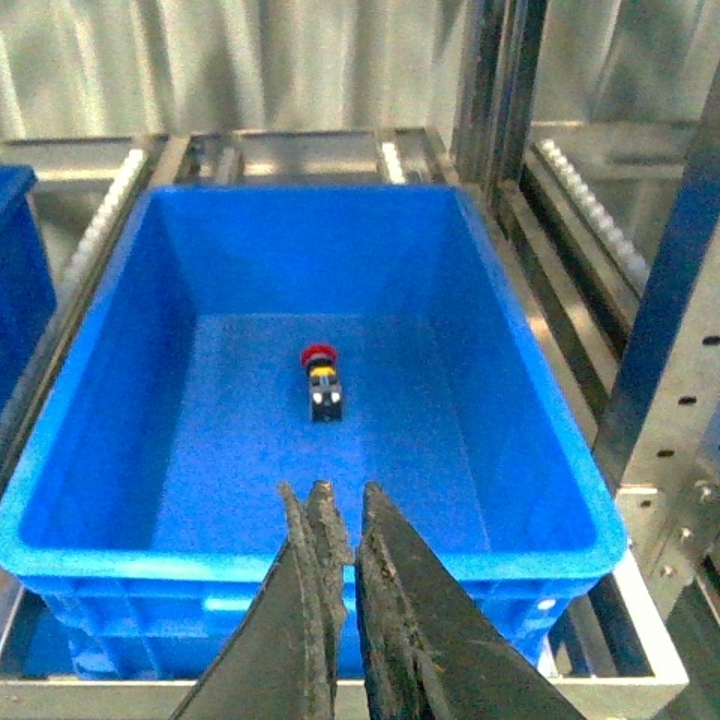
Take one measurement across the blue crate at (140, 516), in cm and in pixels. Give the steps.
Real size ≈ 33.7 cm
Opposite edges: (30, 440), (569, 413)
Size in pixels = √((569 - 30)² + (440 - 413)²) = 540 px
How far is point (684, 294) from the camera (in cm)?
37.4
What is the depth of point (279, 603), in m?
0.071
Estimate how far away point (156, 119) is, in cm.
110.3
